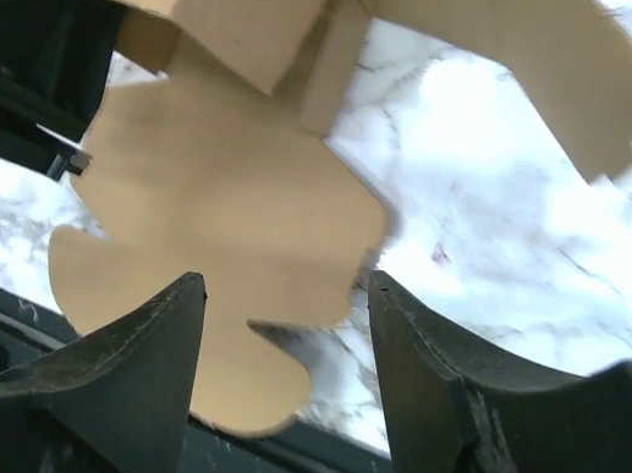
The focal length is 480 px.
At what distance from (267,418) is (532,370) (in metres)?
0.20

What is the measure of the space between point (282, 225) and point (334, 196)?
3.4 centimetres

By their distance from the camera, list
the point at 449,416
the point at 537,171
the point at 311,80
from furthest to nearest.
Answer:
the point at 311,80
the point at 537,171
the point at 449,416

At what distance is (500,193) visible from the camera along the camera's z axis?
20.7cm

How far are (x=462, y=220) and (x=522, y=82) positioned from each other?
0.204 feet

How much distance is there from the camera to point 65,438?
0.06 meters

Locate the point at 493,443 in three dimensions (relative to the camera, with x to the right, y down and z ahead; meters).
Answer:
(0.020, 0.023, 0.055)

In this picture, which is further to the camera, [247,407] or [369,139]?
[247,407]

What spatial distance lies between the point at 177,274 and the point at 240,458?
120 mm

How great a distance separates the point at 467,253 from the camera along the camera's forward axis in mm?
217

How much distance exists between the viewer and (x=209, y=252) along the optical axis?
27.8cm

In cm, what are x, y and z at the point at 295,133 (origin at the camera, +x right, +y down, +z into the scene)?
(-1.1, -5.3, 24.5)

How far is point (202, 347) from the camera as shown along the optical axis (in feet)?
0.89

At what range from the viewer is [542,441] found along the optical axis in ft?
0.16

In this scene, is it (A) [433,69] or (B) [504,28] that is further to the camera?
(A) [433,69]

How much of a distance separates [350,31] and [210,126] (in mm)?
97

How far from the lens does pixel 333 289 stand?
0.24 meters

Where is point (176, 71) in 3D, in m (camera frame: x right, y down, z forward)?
(-0.081, -0.095, 0.271)

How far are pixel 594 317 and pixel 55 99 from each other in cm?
24.1

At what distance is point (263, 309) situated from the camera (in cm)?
26.3

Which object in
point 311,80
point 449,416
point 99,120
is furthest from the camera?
point 99,120

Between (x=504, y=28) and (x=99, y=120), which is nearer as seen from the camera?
(x=504, y=28)

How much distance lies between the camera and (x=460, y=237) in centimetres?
21.8
